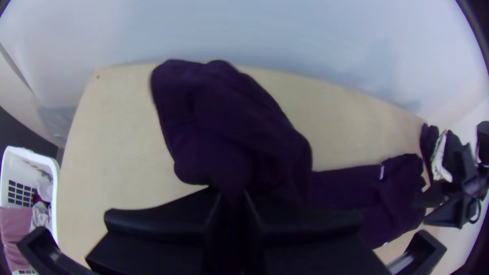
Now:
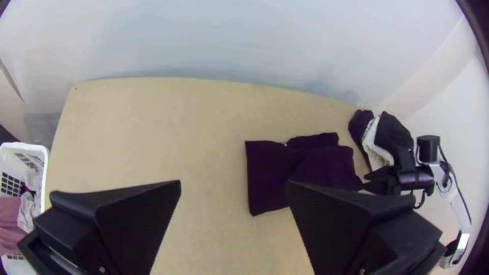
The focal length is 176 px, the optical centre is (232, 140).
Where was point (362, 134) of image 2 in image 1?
[432, 154]
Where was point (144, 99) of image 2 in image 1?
hidden
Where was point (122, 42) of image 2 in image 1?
[173, 5]
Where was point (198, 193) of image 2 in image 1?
hidden
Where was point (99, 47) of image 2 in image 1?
[133, 13]
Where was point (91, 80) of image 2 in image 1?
[120, 65]
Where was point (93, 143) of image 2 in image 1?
[126, 165]
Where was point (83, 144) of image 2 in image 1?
[108, 165]
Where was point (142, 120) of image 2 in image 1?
hidden
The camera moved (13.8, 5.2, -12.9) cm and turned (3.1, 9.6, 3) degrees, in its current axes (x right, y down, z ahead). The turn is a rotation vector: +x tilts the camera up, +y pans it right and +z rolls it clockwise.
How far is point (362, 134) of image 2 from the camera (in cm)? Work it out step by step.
Match in image 1: (432, 154)
Lens distortion: too large to triangulate
Estimated depth: about 51.6 cm
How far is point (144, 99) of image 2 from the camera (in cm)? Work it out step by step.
Match in image 1: hidden, so can't triangulate
Estimated depth: about 40.6 cm
